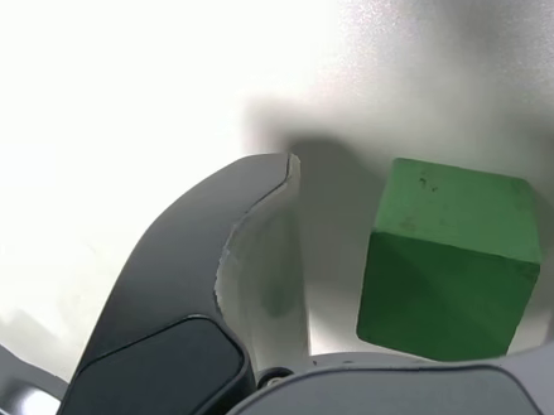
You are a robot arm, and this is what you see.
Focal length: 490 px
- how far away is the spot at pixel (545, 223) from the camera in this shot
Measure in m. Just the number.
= 0.145
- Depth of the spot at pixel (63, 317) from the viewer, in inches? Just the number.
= 10.3
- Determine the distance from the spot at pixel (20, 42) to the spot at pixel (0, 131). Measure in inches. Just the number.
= 1.8
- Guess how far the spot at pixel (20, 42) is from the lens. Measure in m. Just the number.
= 0.175
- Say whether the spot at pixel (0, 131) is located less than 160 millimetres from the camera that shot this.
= no
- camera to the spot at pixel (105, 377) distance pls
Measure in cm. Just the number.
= 6.9
